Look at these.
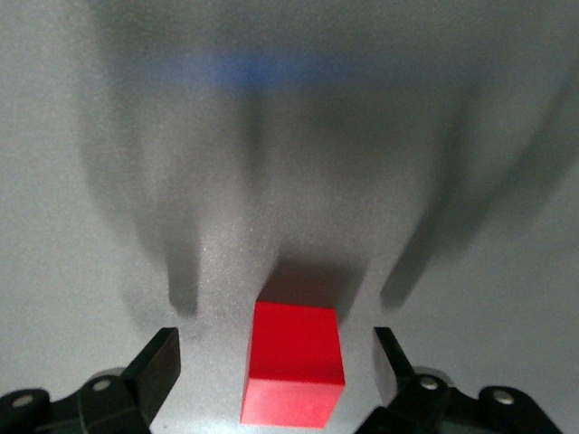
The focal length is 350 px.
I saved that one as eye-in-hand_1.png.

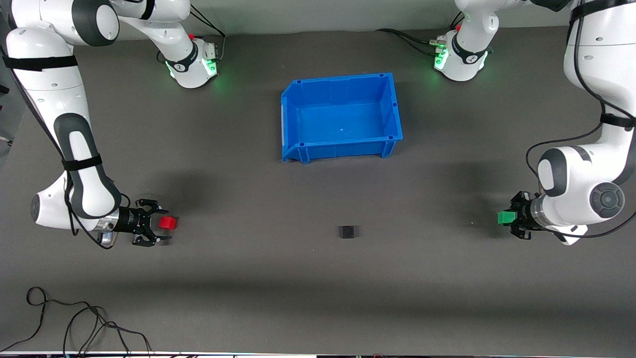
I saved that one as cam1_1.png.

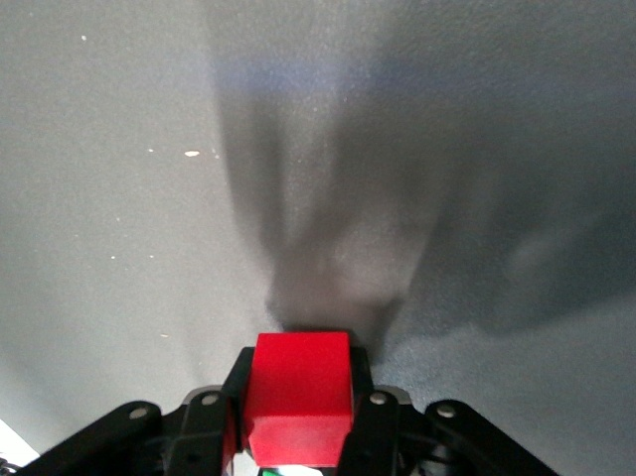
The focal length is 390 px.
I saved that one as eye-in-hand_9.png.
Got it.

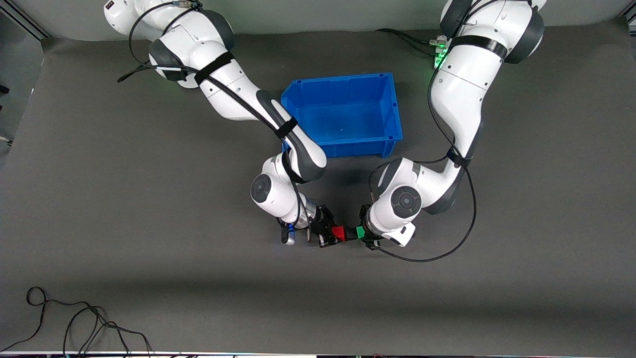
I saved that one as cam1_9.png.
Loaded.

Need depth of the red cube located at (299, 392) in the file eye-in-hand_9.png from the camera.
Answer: Roughly 12.2 centimeters
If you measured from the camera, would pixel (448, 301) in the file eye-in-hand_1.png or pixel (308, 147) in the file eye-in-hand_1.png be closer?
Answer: Pixel (308, 147) in the file eye-in-hand_1.png
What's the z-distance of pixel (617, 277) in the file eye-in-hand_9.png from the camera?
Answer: Roughly 10.4 centimeters
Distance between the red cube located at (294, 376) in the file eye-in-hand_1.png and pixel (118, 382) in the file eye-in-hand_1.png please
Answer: Roughly 5.7 centimeters
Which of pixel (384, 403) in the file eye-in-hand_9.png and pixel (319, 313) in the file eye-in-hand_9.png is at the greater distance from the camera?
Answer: Pixel (319, 313) in the file eye-in-hand_9.png
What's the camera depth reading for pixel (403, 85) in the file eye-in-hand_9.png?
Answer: Roughly 8.9 centimeters
